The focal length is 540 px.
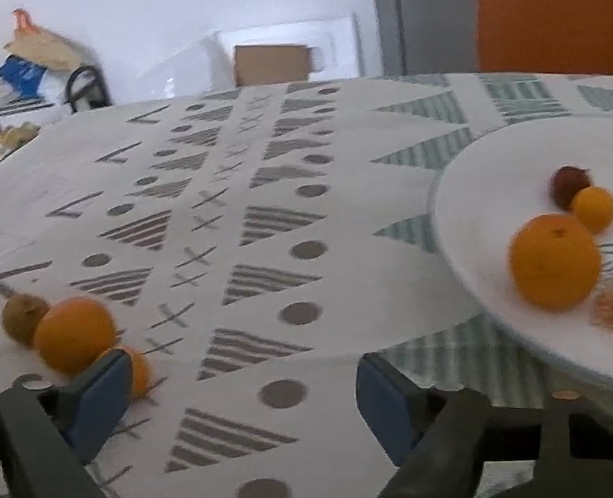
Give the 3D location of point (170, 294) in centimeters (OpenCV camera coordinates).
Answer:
(-7.0, 2.4, 27.4)

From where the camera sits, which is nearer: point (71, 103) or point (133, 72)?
point (71, 103)

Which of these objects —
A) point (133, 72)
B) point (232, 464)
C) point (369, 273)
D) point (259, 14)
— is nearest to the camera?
point (232, 464)

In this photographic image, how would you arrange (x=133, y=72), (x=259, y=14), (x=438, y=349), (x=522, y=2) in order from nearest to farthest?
1. (x=438, y=349)
2. (x=522, y=2)
3. (x=259, y=14)
4. (x=133, y=72)

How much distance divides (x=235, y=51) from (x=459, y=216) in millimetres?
1567

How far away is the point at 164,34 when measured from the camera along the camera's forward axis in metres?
1.694

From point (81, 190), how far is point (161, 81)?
1326 millimetres

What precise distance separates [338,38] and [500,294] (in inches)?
60.62

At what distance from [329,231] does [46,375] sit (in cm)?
16.7

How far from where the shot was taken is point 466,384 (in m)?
0.202

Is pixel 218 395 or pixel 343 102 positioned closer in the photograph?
pixel 218 395

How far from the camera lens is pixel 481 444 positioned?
0.080m

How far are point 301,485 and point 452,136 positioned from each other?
269 millimetres

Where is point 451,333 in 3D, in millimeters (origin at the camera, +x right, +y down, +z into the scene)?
(62, 36, 223)

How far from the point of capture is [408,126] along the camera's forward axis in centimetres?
38.6

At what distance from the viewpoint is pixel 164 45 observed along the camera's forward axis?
1715mm

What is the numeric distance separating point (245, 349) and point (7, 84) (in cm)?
187.6

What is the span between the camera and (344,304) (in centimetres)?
25.1

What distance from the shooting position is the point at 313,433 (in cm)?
19.6

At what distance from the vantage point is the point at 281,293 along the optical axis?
26.5 centimetres

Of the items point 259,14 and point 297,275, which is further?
point 259,14

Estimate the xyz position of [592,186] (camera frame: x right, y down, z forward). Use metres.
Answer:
(0.152, -0.031, 0.255)

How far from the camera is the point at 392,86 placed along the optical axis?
0.464 meters
